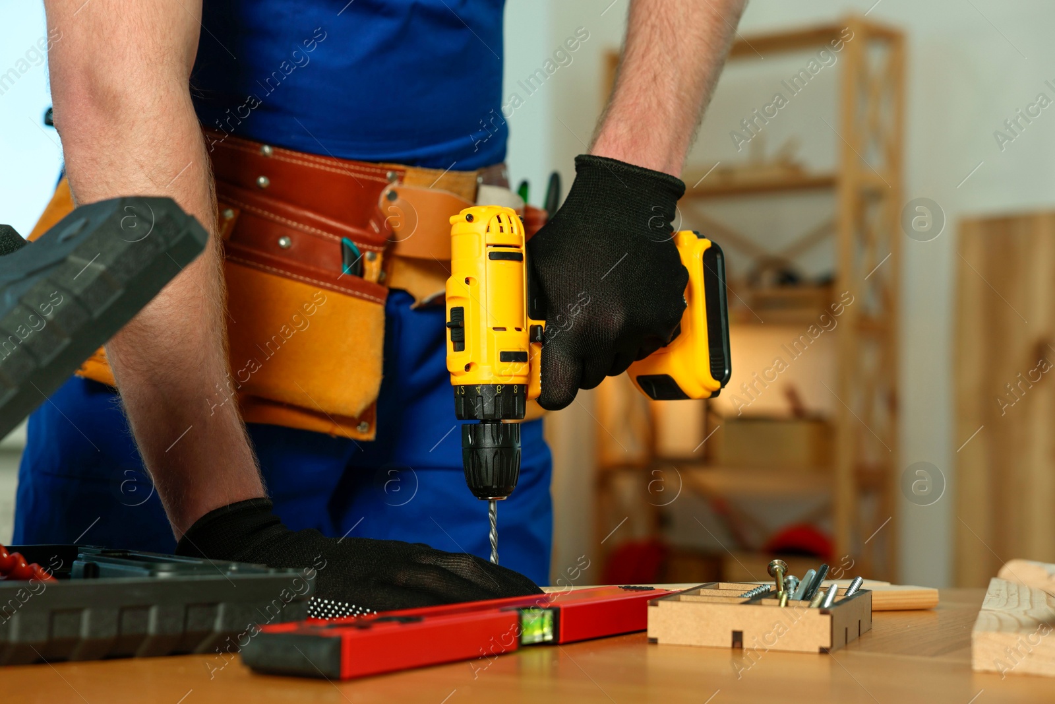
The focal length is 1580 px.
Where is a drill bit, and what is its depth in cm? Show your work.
Location: (493, 529)
Edge pixels: (492, 499), (495, 564)
Apparent span = √((495 − 492)² + (564 − 499)²) = 65 px
Physical span ≈ 4.5 cm
Depth = focal length × physical span ÷ apparent span = 1580 × 4.5 ÷ 65 = 109.4 cm
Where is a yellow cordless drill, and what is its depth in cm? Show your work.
Location: (519, 339)
Edge pixels: (450, 364), (725, 307)
Apparent span = √((725 − 450)² + (364 − 307)²) = 281 px
Physical span ≈ 19.3 cm
Depth = focal length × physical span ÷ apparent span = 1580 × 19.3 ÷ 281 = 108.5 cm
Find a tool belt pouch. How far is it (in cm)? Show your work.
Location: (299, 318)
Edge pixels: (256, 193), (339, 434)
Apparent span = √((339 − 256)² + (434 − 193)²) = 255 px
Physical span ≈ 19.1 cm
Depth = focal length × physical span ÷ apparent span = 1580 × 19.1 ÷ 255 = 118.3 cm
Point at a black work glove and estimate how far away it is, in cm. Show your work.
Location: (351, 561)
Edge pixels: (189, 530), (541, 593)
Apparent span = √((541 − 189)² + (593 − 530)²) = 358 px
Physical span ≈ 21.1 cm
Depth = focal length × physical span ÷ apparent span = 1580 × 21.1 ÷ 358 = 93.1 cm
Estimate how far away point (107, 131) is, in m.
0.979
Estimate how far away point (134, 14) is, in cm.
97.7
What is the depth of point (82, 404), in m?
1.191
